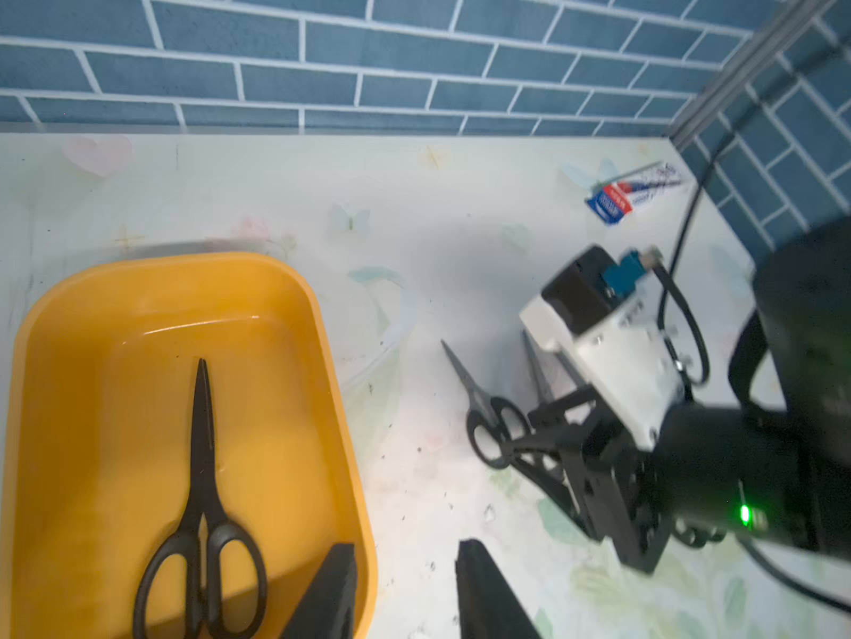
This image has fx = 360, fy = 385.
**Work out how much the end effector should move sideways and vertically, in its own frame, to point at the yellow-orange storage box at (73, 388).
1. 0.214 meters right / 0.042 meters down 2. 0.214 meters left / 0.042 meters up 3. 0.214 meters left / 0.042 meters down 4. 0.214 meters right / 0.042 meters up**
3

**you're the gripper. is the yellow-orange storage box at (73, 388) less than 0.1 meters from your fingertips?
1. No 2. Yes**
1

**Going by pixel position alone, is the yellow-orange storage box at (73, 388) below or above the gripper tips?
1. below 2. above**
2

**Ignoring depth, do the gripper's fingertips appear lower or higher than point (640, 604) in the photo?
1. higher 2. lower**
1

